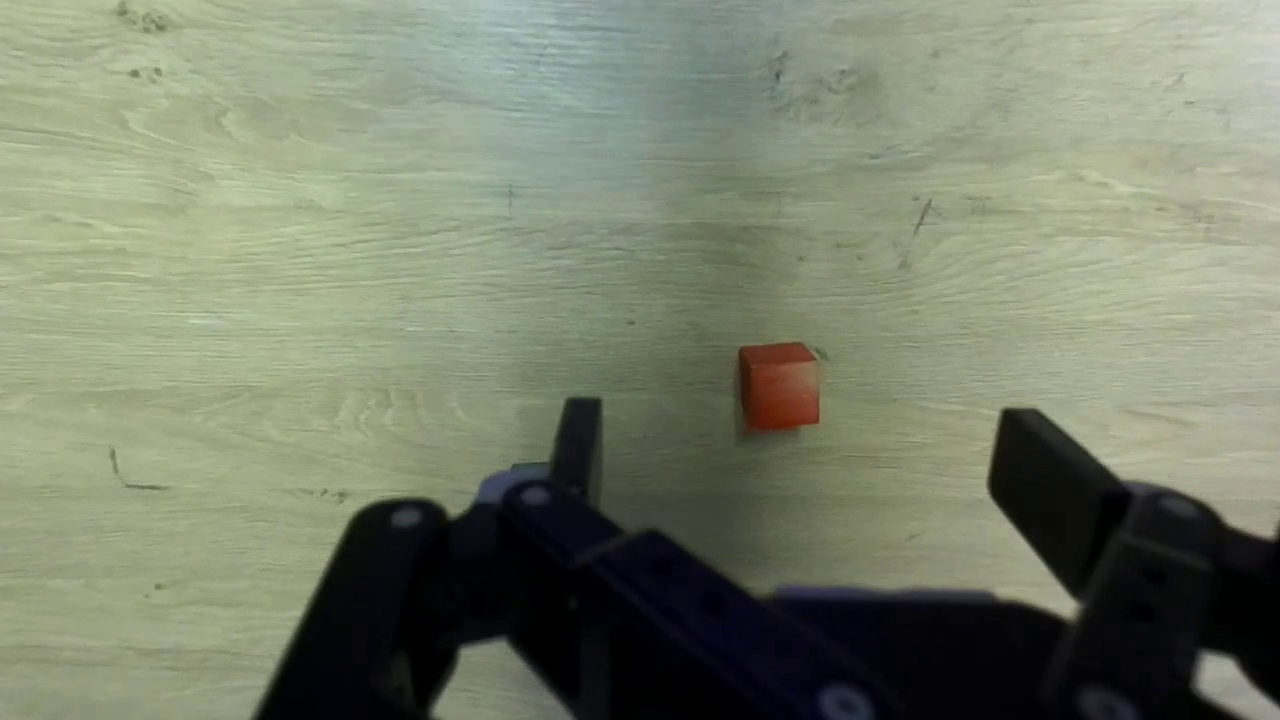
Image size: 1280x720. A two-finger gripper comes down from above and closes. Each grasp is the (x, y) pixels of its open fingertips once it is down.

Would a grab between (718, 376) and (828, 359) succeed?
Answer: Yes

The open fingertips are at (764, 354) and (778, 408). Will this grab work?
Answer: No

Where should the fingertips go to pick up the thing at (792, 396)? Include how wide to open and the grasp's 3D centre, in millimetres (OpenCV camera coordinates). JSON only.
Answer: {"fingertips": [[724, 386], [822, 375]], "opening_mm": 61, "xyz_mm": [80, 11, 452]}

